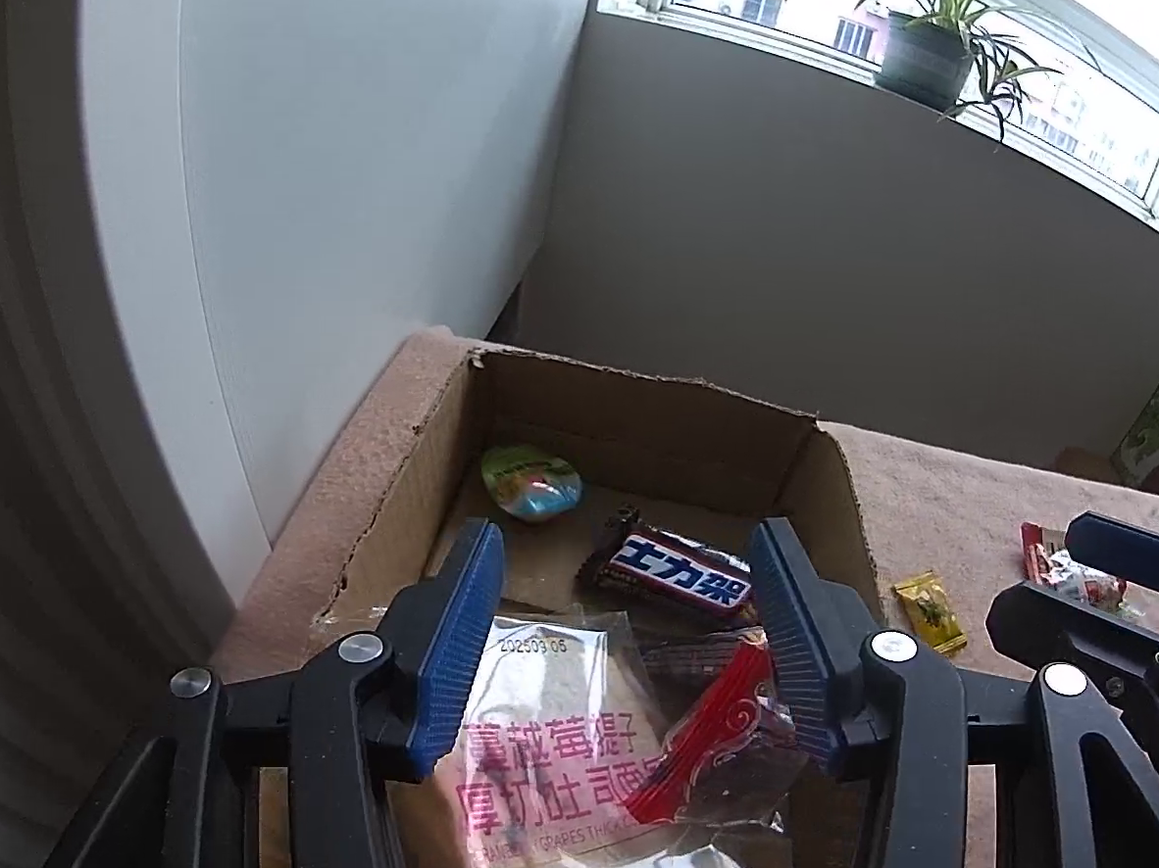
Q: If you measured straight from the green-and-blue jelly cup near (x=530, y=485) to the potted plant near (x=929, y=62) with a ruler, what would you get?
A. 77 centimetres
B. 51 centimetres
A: A
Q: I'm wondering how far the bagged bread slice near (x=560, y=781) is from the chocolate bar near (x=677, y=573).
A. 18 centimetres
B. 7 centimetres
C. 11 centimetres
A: C
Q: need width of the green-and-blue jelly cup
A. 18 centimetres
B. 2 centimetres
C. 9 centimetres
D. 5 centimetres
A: D
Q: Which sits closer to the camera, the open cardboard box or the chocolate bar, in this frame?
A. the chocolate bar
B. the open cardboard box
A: A
